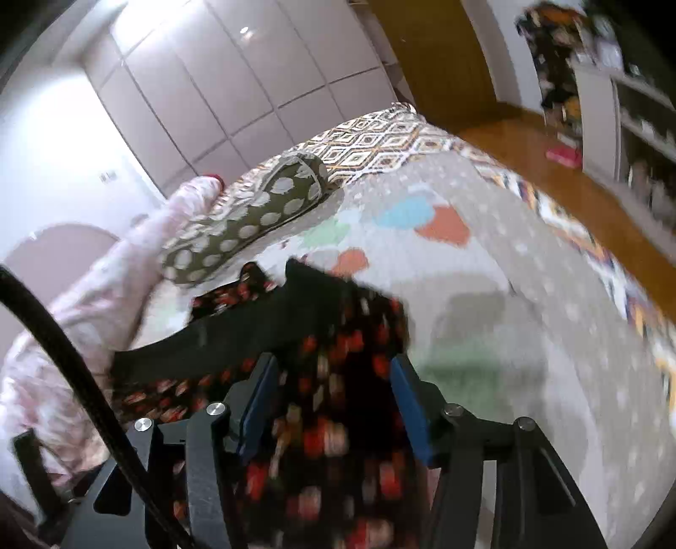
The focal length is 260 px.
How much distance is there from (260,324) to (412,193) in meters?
0.32

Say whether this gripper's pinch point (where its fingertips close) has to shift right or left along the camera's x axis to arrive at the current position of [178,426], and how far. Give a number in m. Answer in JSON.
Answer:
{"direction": "left", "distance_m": 0.052}

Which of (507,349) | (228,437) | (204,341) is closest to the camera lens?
(228,437)

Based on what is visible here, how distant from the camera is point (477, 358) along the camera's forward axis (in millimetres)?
187

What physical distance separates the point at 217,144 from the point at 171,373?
2.05 meters

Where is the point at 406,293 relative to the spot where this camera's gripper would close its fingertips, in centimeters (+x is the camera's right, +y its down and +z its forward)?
(7.6, -3.3, 14.1)

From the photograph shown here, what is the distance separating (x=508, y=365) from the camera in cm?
16.8

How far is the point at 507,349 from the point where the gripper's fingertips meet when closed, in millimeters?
152

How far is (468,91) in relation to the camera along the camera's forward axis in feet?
6.08

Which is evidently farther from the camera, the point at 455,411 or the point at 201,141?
the point at 201,141

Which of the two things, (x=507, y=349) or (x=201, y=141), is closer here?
(x=507, y=349)

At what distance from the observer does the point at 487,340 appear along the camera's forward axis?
19.2 cm

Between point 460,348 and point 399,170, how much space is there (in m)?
0.41

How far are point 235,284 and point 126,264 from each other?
0.48 m

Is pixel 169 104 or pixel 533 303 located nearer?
pixel 533 303

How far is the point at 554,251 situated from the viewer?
206 mm

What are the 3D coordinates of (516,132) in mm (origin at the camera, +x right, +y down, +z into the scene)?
(1545, -1330, 1470)

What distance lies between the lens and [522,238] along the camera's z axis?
0.24m

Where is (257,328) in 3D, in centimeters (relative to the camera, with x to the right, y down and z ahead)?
(-8.5, 4.2, 27.8)

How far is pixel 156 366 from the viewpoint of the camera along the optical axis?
1.085 ft

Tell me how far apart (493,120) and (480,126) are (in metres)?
0.25

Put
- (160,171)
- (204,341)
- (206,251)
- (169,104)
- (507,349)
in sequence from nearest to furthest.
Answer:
(507,349) < (204,341) < (206,251) < (169,104) < (160,171)

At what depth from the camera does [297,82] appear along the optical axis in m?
1.43

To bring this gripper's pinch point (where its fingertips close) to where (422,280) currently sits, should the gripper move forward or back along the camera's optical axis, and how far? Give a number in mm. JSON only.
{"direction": "forward", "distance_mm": 142}

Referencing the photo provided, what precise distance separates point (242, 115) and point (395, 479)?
218.4cm

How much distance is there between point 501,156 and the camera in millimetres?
1328

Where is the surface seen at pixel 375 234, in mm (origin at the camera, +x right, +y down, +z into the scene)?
(61, -82, 367)
